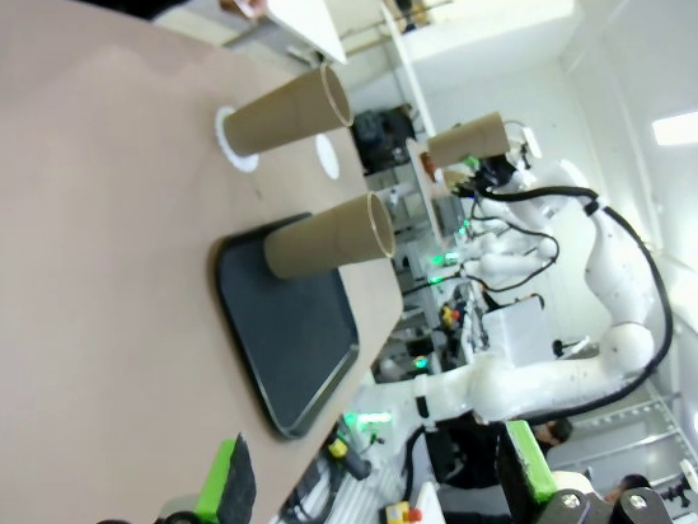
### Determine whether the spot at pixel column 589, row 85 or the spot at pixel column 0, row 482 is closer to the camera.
spot at pixel column 0, row 482

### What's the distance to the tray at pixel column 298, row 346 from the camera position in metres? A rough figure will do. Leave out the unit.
0.6

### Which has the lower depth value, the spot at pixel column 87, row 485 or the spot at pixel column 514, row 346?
spot at pixel column 87, row 485

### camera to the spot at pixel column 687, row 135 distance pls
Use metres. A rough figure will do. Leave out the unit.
2.6

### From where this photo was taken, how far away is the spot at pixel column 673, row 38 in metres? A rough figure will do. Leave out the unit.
2.3

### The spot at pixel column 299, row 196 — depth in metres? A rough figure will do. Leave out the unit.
0.8

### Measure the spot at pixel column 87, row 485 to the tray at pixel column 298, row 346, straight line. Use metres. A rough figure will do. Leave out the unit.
0.4

